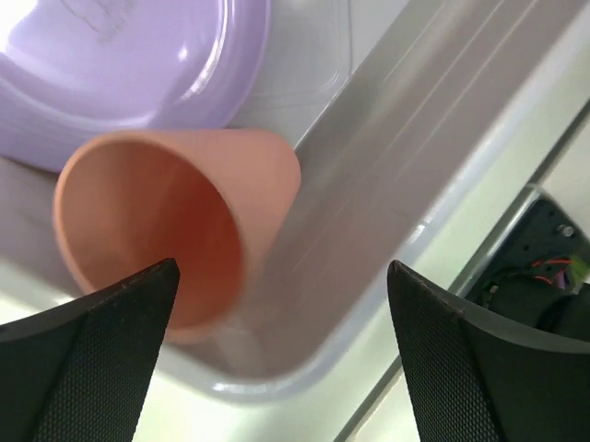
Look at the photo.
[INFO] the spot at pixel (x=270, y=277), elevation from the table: 4 centimetres.
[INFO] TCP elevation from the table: 13 centimetres.
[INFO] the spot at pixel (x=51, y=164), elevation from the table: 2 centimetres.
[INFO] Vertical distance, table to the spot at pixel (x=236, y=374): 11 centimetres.
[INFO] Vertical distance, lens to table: 27 centimetres.
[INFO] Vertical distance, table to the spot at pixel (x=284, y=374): 11 centimetres.
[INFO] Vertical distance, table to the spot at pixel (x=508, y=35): 7 centimetres.
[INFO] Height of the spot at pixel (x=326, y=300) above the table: 9 centimetres.
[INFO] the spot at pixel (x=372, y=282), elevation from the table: 11 centimetres.
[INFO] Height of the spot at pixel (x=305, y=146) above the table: 0 centimetres.
